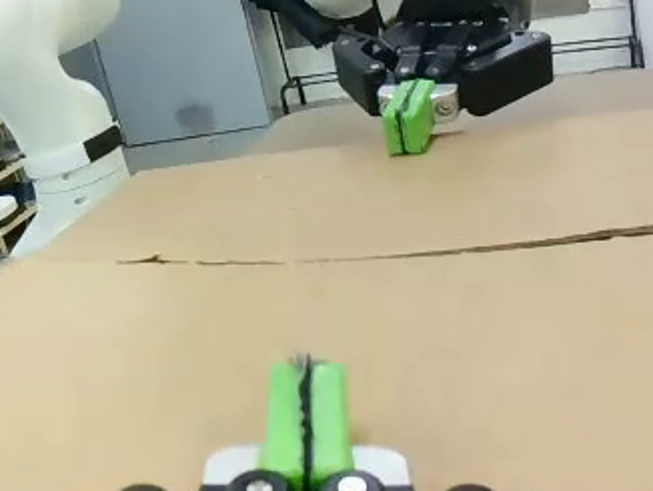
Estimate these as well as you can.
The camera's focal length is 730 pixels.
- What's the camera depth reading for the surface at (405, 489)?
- Around 11 centimetres.
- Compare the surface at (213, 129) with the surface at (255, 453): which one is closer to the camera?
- The surface at (255, 453).
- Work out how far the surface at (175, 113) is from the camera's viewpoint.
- Around 404 centimetres.
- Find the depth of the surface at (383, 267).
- Around 22 centimetres.
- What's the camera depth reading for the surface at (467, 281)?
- Around 20 centimetres.
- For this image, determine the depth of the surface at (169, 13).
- Around 377 centimetres.
